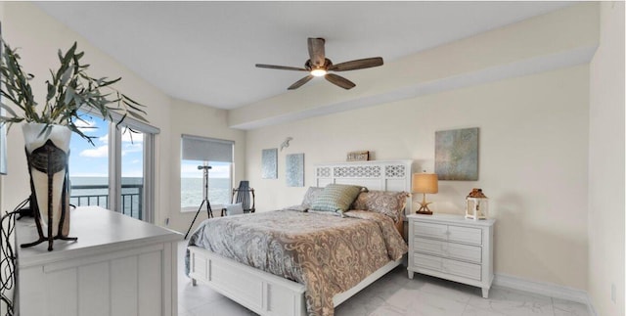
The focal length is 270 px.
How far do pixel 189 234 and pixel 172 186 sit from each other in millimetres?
929

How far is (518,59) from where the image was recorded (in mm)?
2492

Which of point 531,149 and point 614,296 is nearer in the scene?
point 614,296

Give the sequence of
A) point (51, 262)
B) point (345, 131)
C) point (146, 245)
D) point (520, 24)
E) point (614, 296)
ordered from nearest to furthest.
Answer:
point (51, 262) < point (146, 245) < point (614, 296) < point (520, 24) < point (345, 131)

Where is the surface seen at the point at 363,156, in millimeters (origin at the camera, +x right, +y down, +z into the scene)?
(746, -29, 4004)

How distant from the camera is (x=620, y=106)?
5.63 ft

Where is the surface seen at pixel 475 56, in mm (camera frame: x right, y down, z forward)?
(1631, -1019, 2709)

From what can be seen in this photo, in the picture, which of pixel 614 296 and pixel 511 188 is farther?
pixel 511 188

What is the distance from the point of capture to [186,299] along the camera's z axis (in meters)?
2.60

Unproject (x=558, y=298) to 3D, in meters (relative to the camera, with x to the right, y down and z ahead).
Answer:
(2.35, 1.35, 2.60)

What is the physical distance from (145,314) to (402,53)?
3.18 metres

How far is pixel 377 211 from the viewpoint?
3.29m

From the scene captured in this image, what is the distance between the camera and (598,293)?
219 centimetres

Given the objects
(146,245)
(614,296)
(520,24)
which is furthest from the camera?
(520,24)

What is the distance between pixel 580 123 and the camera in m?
2.57

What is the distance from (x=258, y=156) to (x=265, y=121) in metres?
0.91

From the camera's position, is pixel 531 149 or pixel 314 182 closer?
pixel 531 149

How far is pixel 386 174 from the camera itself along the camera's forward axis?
147 inches

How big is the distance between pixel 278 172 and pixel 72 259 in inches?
173

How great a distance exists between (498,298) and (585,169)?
4.84ft

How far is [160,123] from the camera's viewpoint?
4363mm

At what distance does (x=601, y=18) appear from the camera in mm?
2156

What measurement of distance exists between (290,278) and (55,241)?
147 cm
